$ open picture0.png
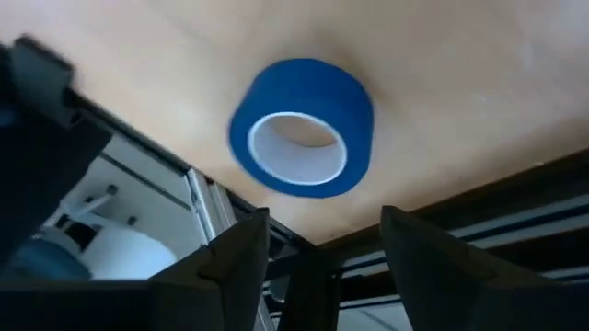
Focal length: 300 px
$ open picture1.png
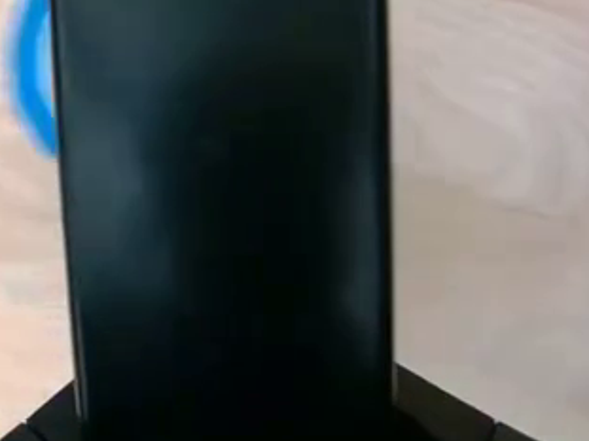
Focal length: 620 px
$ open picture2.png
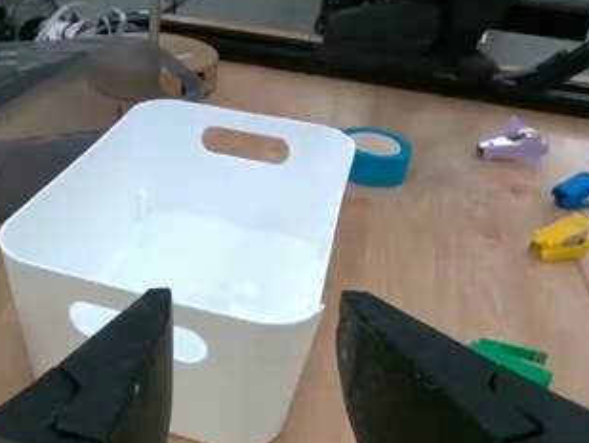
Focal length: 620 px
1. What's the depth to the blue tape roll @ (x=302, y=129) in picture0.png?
Approximately 149 millimetres.
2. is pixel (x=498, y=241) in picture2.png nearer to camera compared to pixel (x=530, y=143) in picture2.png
yes
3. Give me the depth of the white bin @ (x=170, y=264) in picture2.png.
Approximately 375 millimetres.
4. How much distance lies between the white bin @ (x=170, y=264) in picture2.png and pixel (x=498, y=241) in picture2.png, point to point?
About 235 millimetres, straight-line.
